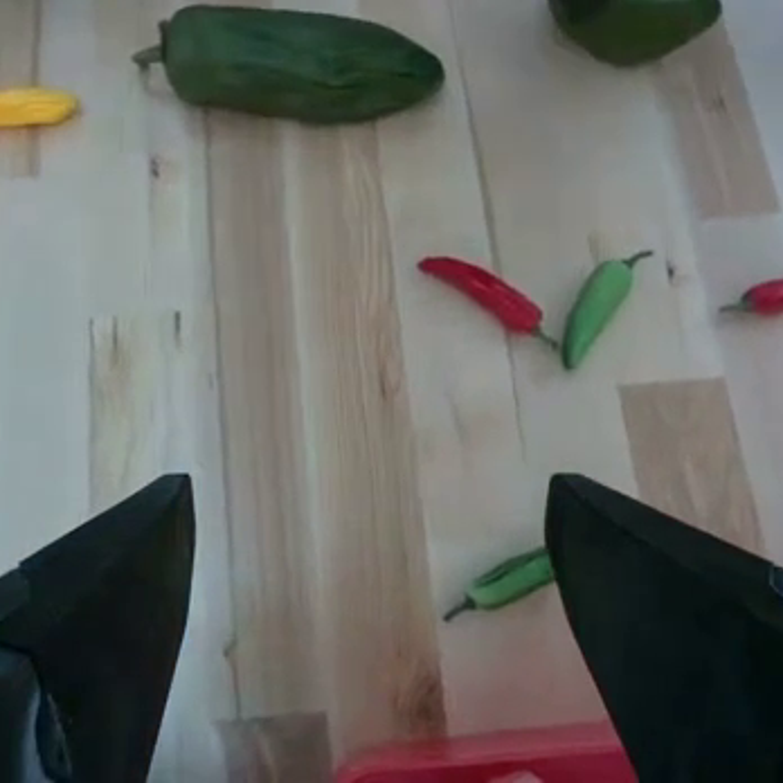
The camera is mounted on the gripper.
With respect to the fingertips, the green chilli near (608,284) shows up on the right side of the frame.
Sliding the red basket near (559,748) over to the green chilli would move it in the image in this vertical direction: up.
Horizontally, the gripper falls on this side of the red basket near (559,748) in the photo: left
